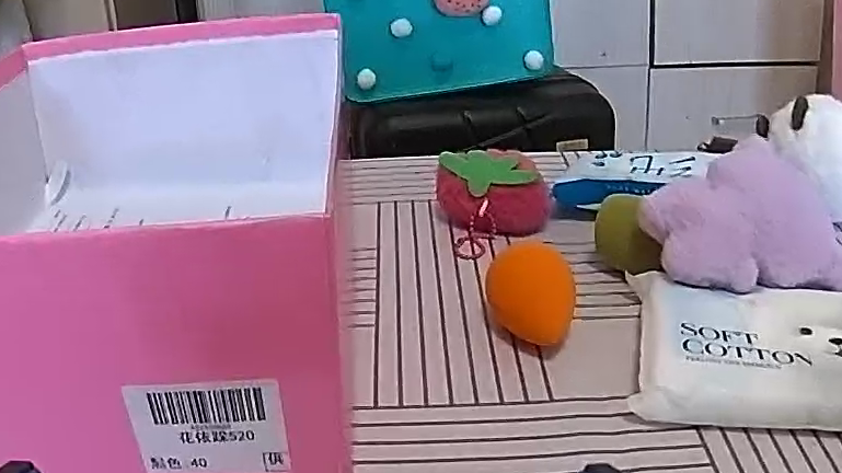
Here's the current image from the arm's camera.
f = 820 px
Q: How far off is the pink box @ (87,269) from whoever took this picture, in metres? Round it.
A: That's 0.22 m.
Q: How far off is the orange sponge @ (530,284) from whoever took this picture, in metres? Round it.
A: That's 0.32 m.
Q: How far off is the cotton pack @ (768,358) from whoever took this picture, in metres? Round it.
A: That's 0.27 m.
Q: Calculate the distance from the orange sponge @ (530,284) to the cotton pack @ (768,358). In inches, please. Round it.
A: Estimated: 4 in.
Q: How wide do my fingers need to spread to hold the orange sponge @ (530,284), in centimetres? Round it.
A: roughly 4 cm
